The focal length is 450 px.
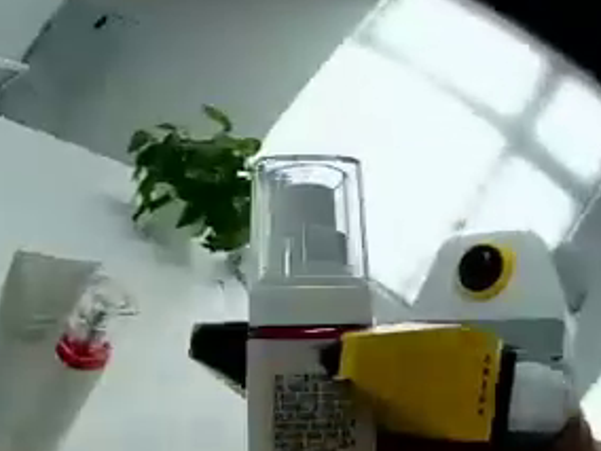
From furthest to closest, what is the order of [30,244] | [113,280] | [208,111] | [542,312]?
[208,111]
[113,280]
[30,244]
[542,312]

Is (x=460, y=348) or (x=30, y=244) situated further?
(x=30, y=244)

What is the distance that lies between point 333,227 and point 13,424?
259 mm

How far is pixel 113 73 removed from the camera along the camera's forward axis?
295.2cm

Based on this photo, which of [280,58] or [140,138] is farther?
[280,58]

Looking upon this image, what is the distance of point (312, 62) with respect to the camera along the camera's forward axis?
270.0cm

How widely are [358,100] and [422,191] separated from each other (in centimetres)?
67.6

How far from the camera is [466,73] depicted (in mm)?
2527

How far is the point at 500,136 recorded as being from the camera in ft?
8.000

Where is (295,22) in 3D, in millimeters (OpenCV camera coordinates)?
(-35, -1353, 2758)

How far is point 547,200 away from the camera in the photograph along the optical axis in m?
2.336

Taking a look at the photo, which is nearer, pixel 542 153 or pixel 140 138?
pixel 140 138

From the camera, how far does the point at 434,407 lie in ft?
0.277

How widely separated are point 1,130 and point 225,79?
1.961m

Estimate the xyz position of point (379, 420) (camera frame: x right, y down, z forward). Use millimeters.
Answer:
(17, 40, 86)

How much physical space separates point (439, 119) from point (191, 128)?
1531mm

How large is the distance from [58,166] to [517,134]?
238.7 cm

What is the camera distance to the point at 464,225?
2.427 m

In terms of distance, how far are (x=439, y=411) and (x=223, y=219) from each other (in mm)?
985

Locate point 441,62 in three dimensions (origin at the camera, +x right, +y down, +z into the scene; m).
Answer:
(0.864, -1.033, 2.571)

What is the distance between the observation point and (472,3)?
256.9 centimetres

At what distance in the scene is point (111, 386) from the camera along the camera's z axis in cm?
43.9

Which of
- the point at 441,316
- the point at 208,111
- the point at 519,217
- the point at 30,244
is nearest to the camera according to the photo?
the point at 441,316
